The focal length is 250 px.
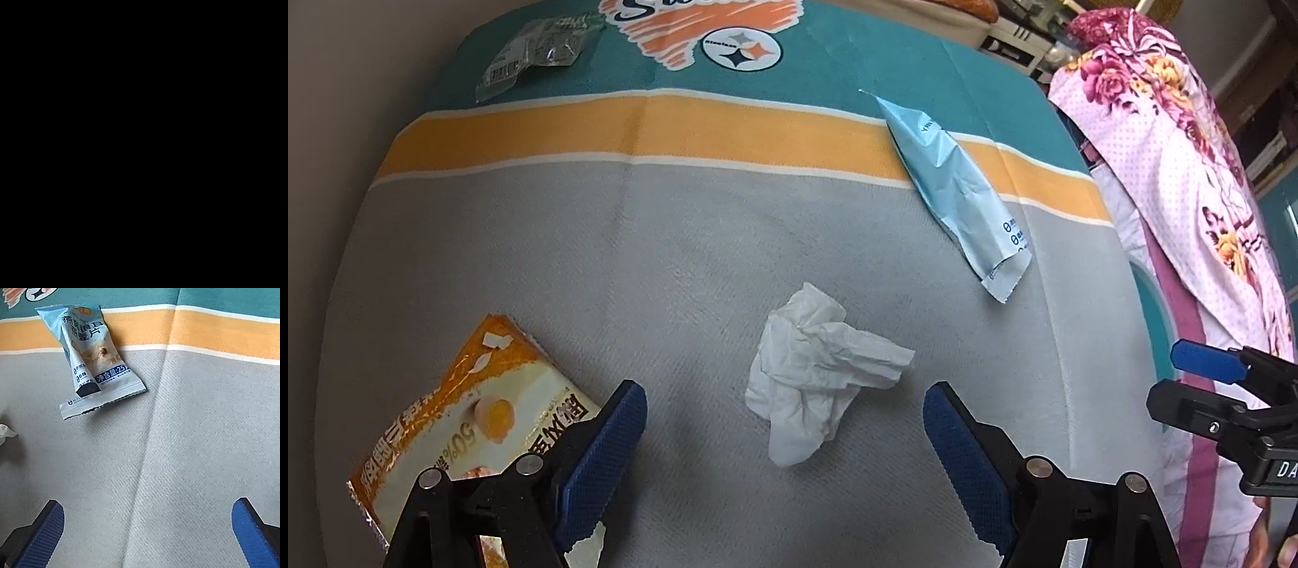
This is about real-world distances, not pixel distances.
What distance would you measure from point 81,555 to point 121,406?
12.5 centimetres

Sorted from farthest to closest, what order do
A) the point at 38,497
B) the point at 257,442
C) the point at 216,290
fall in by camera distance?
the point at 216,290
the point at 38,497
the point at 257,442

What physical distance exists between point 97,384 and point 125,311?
10.4cm

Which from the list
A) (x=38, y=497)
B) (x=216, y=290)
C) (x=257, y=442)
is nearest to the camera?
(x=257, y=442)

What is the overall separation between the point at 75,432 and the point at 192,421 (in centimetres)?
9.7

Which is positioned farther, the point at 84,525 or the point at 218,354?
the point at 218,354

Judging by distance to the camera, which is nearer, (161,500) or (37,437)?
(161,500)

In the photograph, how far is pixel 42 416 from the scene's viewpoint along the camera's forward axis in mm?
223

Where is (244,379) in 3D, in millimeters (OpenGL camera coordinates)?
(85, 40, -192)

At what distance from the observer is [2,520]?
0.20 m

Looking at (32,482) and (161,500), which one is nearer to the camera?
(161,500)

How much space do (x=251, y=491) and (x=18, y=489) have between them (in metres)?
0.19

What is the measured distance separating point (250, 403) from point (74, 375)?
13.9 cm

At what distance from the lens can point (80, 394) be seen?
19.5 centimetres

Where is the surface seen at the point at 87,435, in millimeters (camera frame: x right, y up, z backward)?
(-43, -6, -205)

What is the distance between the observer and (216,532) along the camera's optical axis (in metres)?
0.16

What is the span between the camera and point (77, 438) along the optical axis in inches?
8.15

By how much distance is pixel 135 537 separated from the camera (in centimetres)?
17.1

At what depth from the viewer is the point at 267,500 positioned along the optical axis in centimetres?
15.9

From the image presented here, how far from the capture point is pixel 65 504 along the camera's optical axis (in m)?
0.19

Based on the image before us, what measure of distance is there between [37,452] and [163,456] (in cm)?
11.3

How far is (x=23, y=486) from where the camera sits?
20.4cm

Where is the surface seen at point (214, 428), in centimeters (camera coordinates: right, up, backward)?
(5.6, 0.0, -18.4)
